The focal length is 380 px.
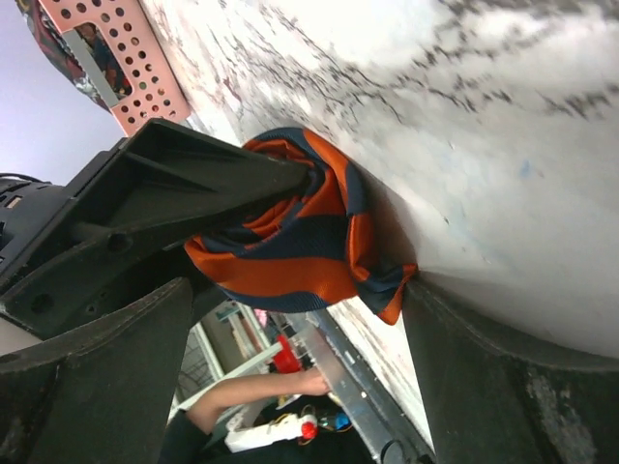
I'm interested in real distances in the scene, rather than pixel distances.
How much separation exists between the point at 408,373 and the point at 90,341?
0.191 m

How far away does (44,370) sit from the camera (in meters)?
0.067

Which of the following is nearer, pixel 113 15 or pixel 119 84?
pixel 113 15

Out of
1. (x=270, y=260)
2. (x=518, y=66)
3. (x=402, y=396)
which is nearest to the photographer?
(x=518, y=66)

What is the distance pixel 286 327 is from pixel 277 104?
2.793 ft

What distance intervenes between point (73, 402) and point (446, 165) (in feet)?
0.317

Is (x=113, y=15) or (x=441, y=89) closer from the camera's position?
(x=441, y=89)

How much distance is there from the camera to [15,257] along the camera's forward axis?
0.140 m

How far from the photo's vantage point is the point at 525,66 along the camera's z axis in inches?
2.44

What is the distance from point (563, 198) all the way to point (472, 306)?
2.30 inches

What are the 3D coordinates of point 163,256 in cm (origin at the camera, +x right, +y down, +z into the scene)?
(-6.6, 1.0, 16.9)

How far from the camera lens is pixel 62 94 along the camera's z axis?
701 millimetres

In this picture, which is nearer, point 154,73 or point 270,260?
point 270,260

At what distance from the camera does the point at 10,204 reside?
18.7 cm

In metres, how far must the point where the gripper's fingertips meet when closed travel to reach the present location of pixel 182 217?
0.052

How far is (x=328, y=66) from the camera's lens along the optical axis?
0.119 metres

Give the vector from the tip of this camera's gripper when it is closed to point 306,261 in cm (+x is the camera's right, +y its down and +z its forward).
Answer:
(0.4, -0.9, 0.1)

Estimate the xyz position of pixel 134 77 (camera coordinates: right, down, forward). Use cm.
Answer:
(-20.1, -17.7, 42.7)

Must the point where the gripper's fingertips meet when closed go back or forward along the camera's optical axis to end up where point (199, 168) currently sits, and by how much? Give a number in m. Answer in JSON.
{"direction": "forward", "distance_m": 0.026}

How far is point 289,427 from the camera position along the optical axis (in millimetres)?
925

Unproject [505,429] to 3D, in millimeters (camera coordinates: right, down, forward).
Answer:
(36, 37, 70)

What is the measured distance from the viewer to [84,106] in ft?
2.406

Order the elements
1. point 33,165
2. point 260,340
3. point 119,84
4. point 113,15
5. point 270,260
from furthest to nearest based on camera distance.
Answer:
point 260,340
point 33,165
point 119,84
point 113,15
point 270,260

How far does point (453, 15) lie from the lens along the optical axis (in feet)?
0.226

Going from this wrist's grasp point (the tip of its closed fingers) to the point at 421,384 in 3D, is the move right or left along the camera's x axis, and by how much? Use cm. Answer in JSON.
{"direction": "right", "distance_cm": 4.2}

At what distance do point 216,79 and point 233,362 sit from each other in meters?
2.297

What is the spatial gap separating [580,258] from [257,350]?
7.643 ft
